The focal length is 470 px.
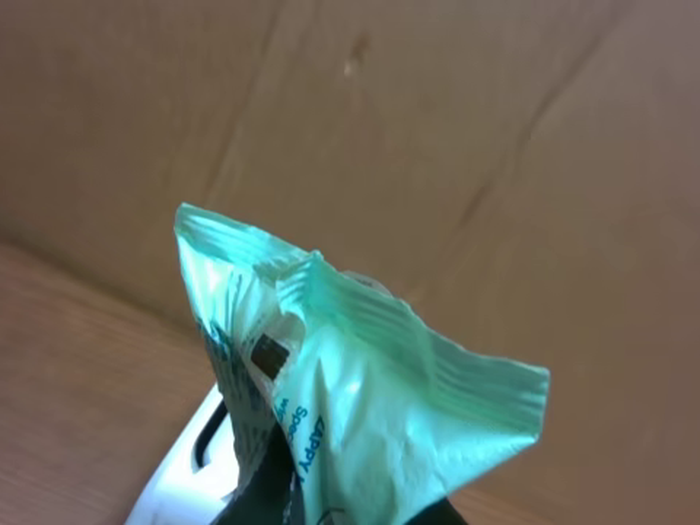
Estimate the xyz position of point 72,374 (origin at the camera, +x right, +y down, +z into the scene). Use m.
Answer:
(-0.175, 0.070, 0.292)

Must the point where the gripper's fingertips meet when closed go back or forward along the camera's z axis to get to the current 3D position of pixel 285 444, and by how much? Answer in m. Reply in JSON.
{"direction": "back", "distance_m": 0.018}

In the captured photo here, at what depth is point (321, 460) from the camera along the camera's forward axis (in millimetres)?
75

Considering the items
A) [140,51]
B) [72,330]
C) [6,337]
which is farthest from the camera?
[72,330]

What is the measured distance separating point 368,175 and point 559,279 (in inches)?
5.27

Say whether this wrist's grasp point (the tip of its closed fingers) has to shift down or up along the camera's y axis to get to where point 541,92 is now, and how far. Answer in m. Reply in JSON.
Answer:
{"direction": "up", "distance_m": 0.121}

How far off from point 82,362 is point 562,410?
332mm

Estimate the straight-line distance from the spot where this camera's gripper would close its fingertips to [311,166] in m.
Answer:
0.214

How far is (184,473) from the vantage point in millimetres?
215

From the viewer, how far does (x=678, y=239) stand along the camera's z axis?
0.268 metres

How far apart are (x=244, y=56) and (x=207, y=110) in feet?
0.132

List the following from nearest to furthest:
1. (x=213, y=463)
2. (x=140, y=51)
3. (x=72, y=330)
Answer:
(x=213, y=463), (x=140, y=51), (x=72, y=330)

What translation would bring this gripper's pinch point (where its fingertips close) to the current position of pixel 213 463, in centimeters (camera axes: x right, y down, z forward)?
(-6.1, 5.8, 12.2)

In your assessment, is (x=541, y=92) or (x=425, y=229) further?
(x=425, y=229)

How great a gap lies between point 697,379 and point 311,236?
0.269 metres

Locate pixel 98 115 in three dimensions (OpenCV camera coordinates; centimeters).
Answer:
(-15.9, -9.3, 29.4)

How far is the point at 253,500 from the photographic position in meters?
0.059

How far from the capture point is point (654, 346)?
1.001 feet

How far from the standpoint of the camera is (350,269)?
318 mm

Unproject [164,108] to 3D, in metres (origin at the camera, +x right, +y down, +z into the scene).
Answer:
(-0.113, -0.094, 0.284)

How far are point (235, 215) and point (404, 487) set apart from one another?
10.63 inches

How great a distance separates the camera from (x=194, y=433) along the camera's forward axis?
0.225 m

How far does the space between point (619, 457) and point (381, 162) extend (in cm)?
28.6

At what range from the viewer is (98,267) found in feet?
1.164

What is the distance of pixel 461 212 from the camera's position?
28.3 centimetres
